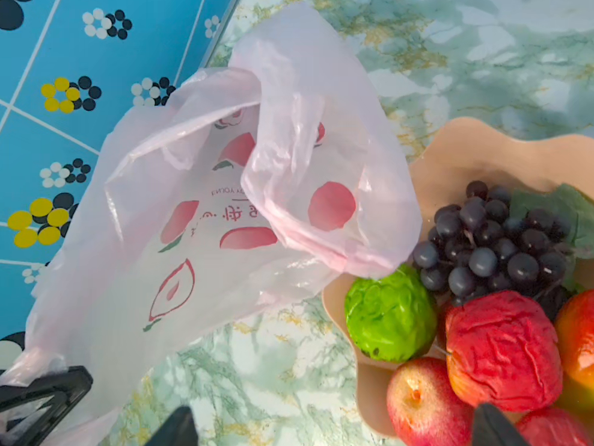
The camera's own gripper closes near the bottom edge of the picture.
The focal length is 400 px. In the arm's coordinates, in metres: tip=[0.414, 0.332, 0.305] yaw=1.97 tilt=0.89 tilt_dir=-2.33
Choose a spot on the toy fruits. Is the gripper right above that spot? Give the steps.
Toy fruits: pixel (503, 339)
Where the gripper would land: (458, 374)
Offset right in the picture ≈ 0.027 m
Offset up in the picture ≈ 0.018 m
Picture right, in the arm's axes = (cos(yaw), sin(yaw)) = (cos(1.97), sin(1.97)) = (-0.389, 0.921)
Picture up, in the arm's axes = (-sin(yaw), cos(yaw)) = (-0.921, -0.389)
Move = offset right × picture right + offset up × picture up = 0.027 × (-0.389, 0.921) + 0.018 × (-0.921, -0.389) = (-0.027, 0.018) m
Target = tip + move = (0.414, 0.332) + (-0.027, 0.018) = (0.387, 0.350) m
Length of the move = √((-0.027)² + 0.018²) = 0.032 m
Lined up (within 0.02 m)? 0.032 ≥ 0.02, so no
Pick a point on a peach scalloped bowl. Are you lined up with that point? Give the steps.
Peach scalloped bowl: pixel (535, 159)
Where the gripper would land: (458, 374)
Offset right in the picture ≈ 0.062 m
Offset up in the picture ≈ 0.143 m
Picture right, in the arm's axes = (cos(yaw), sin(yaw)) = (cos(1.97), sin(1.97)) = (-0.389, 0.921)
Picture up, in the arm's axes = (-sin(yaw), cos(yaw)) = (-0.921, -0.389)
Move = offset right × picture right + offset up × picture up = 0.062 × (-0.389, 0.921) + 0.143 × (-0.921, -0.389) = (-0.156, 0.001) m
Target = tip + move = (0.414, 0.332) + (-0.156, 0.001) = (0.258, 0.333) m
Length of the move = √((-0.156)² + 0.001²) = 0.156 m
Lined up (within 0.02 m)? 0.156 ≥ 0.02, so no
